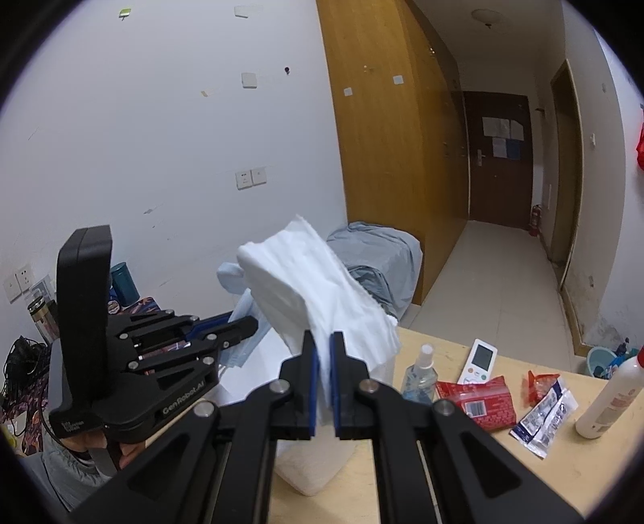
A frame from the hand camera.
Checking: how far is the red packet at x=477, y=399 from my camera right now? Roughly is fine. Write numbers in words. Twenty-three centimetres.
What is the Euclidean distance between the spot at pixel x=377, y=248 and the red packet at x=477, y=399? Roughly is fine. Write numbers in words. One hundred twenty-three centimetres.
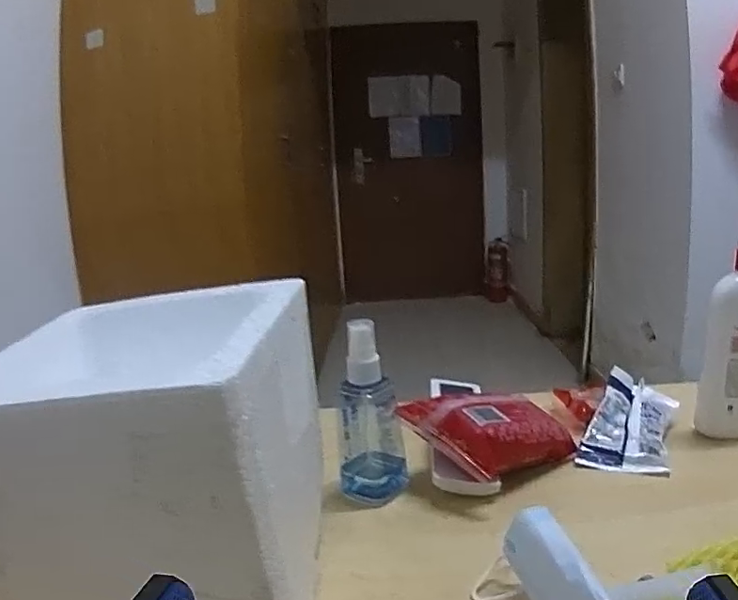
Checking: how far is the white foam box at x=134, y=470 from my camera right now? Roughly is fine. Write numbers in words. Twenty-one centimetres.
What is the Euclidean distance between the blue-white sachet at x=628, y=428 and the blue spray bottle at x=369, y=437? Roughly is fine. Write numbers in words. Twenty-two centimetres.
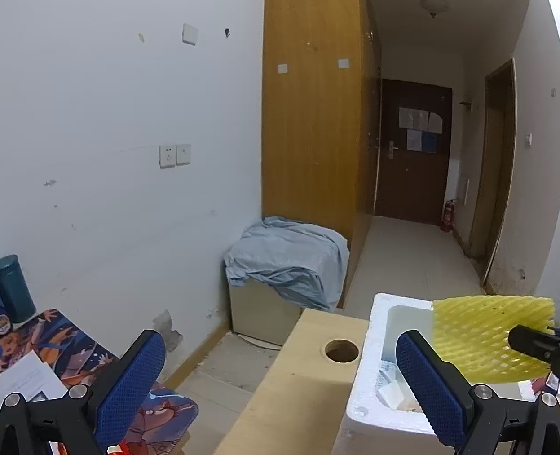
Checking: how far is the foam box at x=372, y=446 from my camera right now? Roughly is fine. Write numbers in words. Fifteen centimetres.
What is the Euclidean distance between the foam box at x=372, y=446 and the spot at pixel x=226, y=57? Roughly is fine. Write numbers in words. One hundred forty-seven centimetres.
